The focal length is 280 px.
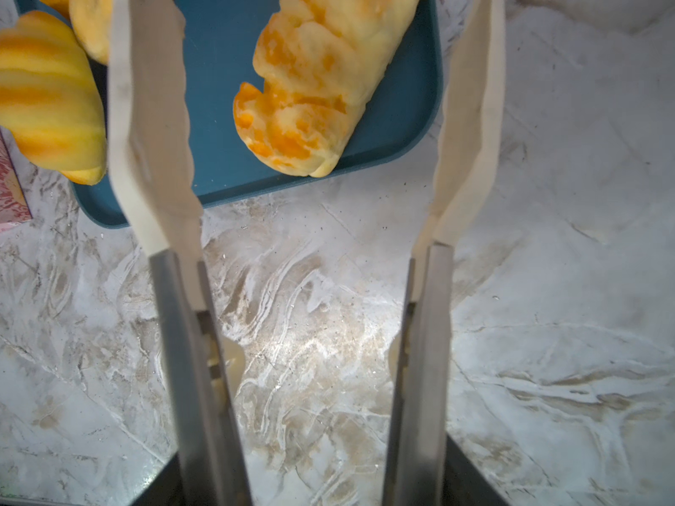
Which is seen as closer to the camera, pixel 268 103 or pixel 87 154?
pixel 268 103

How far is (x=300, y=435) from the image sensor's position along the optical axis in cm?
22.3

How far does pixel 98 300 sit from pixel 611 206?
37.1 centimetres

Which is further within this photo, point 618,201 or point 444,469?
point 618,201

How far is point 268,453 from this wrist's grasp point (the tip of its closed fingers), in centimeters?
18.1

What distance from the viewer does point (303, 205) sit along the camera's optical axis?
18.8 centimetres

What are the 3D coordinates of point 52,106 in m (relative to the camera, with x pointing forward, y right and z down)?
(0.150, -0.163, -0.079)

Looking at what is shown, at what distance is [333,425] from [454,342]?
108 mm

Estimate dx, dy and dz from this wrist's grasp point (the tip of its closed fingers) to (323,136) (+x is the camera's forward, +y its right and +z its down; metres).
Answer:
(0.039, 0.001, -0.101)

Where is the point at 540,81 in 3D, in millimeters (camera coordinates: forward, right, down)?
(153, 104, -83)

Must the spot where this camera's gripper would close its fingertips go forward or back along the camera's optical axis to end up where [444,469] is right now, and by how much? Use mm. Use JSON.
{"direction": "back", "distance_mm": 28}

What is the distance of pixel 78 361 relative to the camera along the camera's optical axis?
259mm

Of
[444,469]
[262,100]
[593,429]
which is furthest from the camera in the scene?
[593,429]

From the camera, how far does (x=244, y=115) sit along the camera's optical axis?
0.444 ft

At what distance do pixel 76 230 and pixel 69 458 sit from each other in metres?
0.243

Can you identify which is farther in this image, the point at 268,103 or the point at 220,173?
the point at 220,173

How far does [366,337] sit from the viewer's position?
0.198 meters

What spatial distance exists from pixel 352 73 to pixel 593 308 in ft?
0.577

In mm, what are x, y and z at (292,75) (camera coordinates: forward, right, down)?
(126, -20, -75)

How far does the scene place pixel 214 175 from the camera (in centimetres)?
19.1

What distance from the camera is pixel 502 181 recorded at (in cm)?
16.5

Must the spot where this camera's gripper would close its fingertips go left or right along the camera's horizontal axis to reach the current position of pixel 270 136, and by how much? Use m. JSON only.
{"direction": "left", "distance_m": 0.025}

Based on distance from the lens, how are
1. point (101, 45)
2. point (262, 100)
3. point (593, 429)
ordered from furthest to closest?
1. point (593, 429)
2. point (101, 45)
3. point (262, 100)

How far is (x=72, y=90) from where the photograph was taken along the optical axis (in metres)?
0.155

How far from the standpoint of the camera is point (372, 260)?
7.35 inches

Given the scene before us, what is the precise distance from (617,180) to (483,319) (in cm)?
9.5

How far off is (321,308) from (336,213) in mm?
63
